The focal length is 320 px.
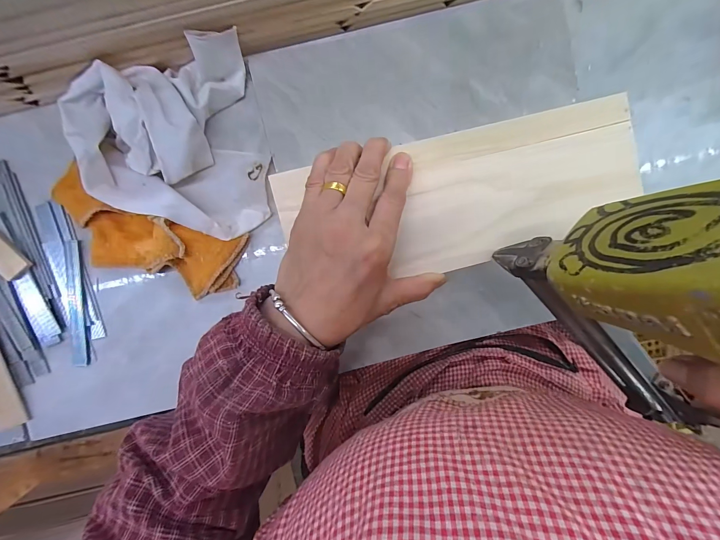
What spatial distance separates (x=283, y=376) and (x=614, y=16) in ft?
1.48

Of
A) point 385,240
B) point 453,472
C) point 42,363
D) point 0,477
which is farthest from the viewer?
point 0,477

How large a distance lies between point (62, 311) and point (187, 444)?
0.22 m

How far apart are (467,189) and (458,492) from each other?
194 mm

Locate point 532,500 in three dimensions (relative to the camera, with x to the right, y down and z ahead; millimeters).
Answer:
(68, 91, 126)

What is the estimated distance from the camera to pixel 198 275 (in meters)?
0.29

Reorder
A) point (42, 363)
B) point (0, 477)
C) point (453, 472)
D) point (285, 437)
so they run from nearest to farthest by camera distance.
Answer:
point (453, 472)
point (285, 437)
point (42, 363)
point (0, 477)

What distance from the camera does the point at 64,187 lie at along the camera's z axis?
0.904 feet

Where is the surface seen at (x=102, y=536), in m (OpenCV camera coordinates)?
(-0.162, 0.168, 0.201)

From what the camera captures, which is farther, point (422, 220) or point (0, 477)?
point (0, 477)

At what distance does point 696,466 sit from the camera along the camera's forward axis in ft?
0.43

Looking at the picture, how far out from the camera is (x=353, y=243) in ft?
0.63

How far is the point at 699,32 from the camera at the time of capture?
12.68 inches

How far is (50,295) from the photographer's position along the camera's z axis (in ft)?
0.97

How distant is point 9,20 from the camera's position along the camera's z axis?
202mm

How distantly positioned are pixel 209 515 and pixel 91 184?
0.26 meters

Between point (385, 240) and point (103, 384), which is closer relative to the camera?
point (385, 240)

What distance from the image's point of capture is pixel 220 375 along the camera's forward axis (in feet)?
0.59

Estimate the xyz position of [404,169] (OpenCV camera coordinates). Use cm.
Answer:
(3.2, -7.2, 22.9)

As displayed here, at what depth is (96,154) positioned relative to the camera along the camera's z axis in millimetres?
257

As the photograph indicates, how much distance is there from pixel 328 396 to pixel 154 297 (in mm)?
214

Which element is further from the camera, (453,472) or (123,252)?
(123,252)

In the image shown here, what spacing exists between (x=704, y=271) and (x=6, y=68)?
421mm
